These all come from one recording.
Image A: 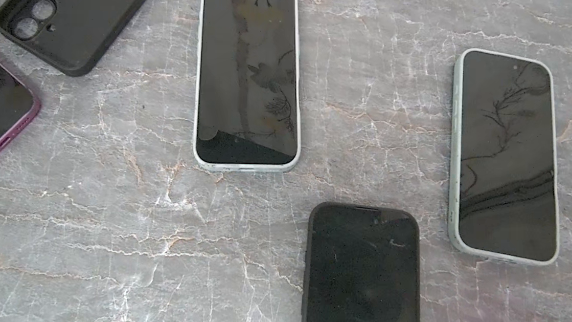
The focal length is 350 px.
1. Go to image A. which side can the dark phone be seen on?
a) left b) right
b) right
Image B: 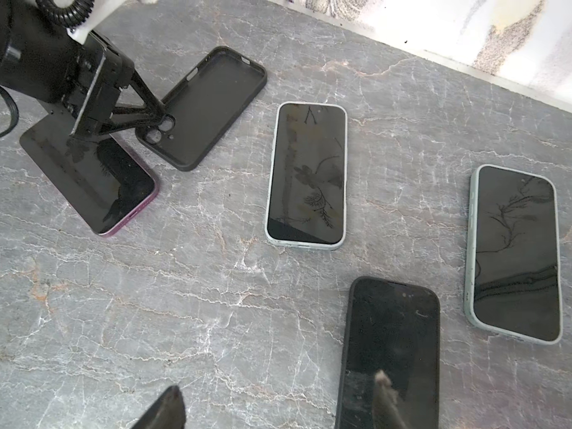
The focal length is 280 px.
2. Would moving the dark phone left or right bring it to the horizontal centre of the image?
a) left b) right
b) right
